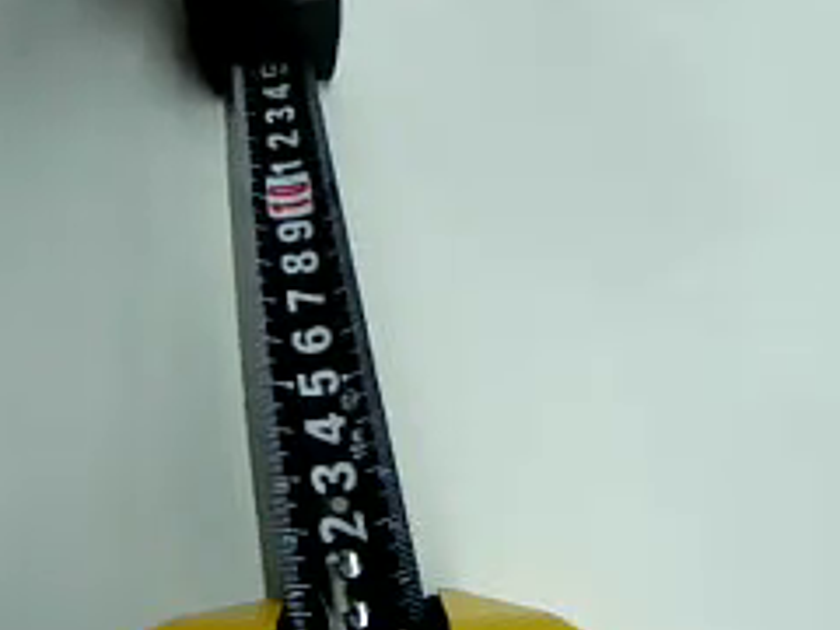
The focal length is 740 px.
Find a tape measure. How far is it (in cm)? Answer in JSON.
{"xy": [330, 498], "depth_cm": 12.2}
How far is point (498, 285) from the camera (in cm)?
16.9
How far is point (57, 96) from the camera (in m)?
0.224
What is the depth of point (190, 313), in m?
0.169
